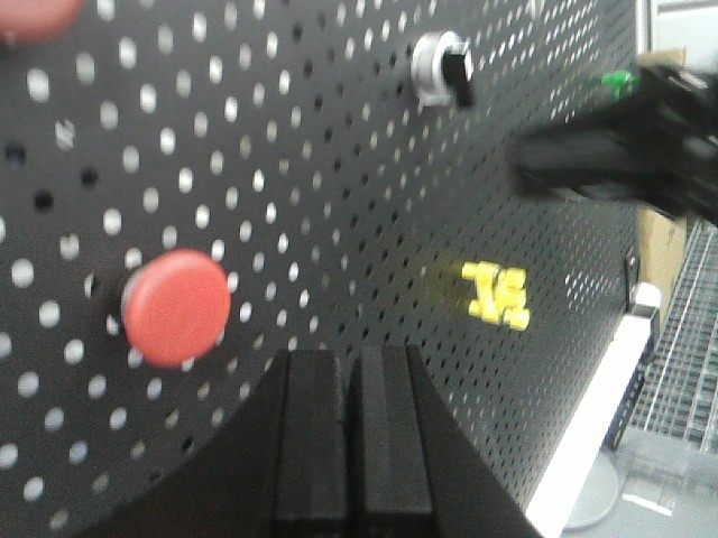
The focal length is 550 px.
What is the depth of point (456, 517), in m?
0.07
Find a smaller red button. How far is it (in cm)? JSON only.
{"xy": [174, 306], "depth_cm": 19.7}
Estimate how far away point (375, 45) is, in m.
0.29
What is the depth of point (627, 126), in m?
0.24
